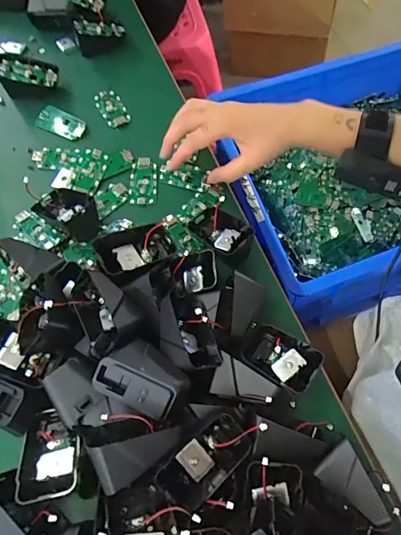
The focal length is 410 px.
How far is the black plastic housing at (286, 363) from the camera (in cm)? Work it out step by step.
Edge pixels: (243, 339), (315, 374)
Physical span: about 7.4 cm
Apparent span = sqrt((315 - 243)^2 + (374 - 339)^2) = 80 px
Depth = focal length * physical span / apparent span = 410 * 7.4 / 80 = 37.9 cm
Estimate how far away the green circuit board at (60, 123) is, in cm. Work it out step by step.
Edge pixels: (38, 113), (84, 133)
Physical span: about 6.2 cm
Apparent span = sqrt((84 - 38)^2 + (133 - 113)^2) = 50 px
Depth = focal length * physical span / apparent span = 410 * 6.2 / 50 = 50.8 cm
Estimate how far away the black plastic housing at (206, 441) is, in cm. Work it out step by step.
Edge pixels: (241, 419), (168, 498)
Physical span: about 8.3 cm
Apparent span = sqrt((241 - 168)^2 + (498 - 419)^2) = 108 px
Depth = focal length * physical span / apparent span = 410 * 8.3 / 108 = 31.5 cm
